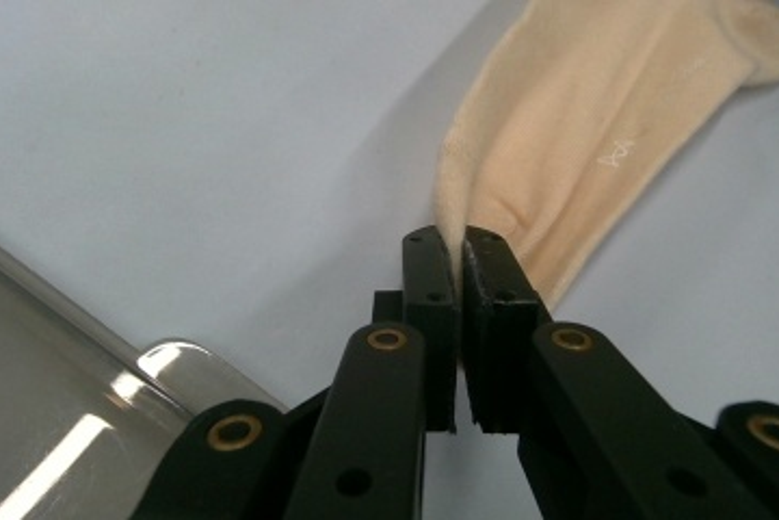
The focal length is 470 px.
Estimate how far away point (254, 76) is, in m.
0.121
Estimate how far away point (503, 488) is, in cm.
10.0
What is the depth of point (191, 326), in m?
0.097
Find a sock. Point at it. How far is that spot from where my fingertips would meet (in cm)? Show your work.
Where the fingertips would meet: pixel (445, 286), depth ≈ 11.2 cm
Sock: pixel (611, 72), depth ≈ 14.2 cm
Forward = object depth - fingertip depth = 14.2 - 11.2 = 3.0 cm
Right of the fingertips ≈ 5.3 cm
Down from the fingertips ≈ -6.3 cm
Straight-line distance = √(forward² + right² + down²) = √(3.0² + 5.3² + (-6.3)²) = 8.8 cm
